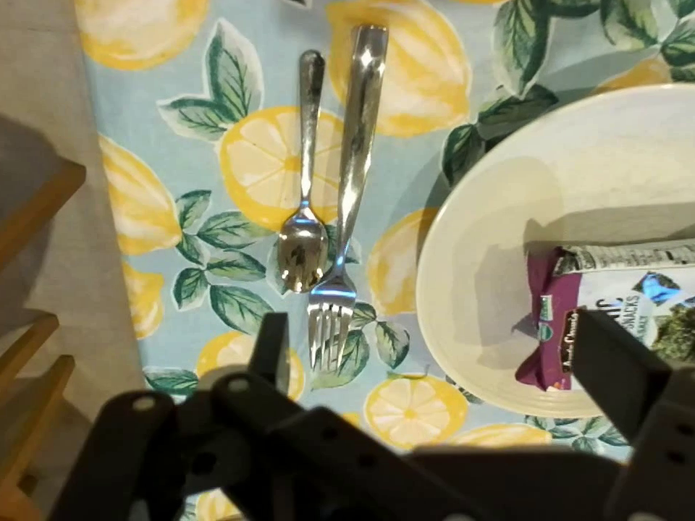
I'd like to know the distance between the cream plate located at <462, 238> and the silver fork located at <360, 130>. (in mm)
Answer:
I'd say 83 mm.
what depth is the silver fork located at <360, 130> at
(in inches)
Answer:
It's 11 in away.
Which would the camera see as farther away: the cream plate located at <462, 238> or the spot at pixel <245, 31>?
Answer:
My answer is the cream plate located at <462, 238>.
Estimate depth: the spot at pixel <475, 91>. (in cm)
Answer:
27 cm, roughly.
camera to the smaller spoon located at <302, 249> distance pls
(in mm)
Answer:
307 mm.
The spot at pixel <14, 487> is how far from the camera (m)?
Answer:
Estimated at 1.10 m.
